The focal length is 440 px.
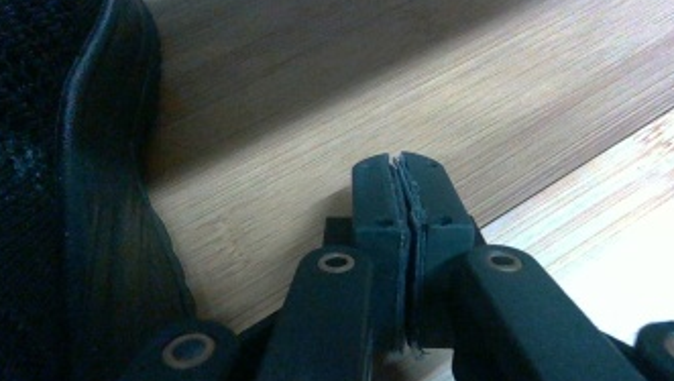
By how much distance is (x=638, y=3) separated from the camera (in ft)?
0.474

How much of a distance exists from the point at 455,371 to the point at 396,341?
11 millimetres

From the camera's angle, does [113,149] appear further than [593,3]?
No

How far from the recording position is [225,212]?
12.4cm

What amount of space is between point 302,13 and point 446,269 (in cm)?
12.4

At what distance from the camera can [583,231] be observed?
0.352 ft

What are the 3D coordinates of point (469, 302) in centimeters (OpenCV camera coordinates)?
(2.0, 1.7, 6.7)

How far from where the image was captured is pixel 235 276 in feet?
0.374

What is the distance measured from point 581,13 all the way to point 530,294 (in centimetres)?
12.5

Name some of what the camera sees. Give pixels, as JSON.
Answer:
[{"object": "dark shoe", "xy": [13, 170]}]

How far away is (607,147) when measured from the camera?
0.119 meters

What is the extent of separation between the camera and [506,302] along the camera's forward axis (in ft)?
0.203

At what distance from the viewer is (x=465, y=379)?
7.1 centimetres

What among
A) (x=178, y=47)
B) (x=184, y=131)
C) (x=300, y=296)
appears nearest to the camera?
(x=300, y=296)

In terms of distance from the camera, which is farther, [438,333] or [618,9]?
[618,9]

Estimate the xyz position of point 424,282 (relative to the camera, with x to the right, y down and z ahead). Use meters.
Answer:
(0.015, 0.016, 0.077)

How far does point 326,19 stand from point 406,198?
10.2 centimetres

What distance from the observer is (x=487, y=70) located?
13.8cm
